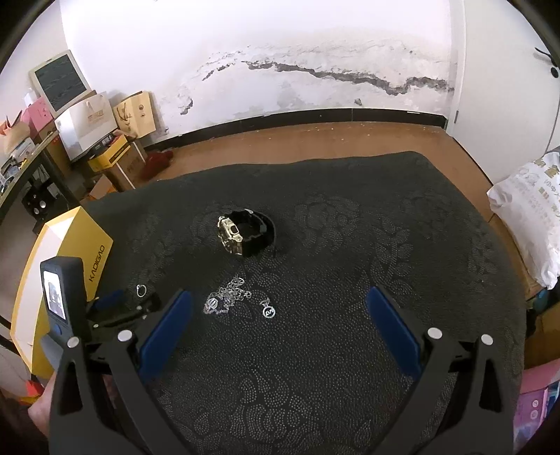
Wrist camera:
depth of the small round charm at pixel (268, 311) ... 0.223 meters.
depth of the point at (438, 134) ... 1.176 meters.
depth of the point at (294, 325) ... 0.210 meters.
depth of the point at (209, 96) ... 1.230 meters.
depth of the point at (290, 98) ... 1.259 meters.
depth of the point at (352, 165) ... 0.354 meters.
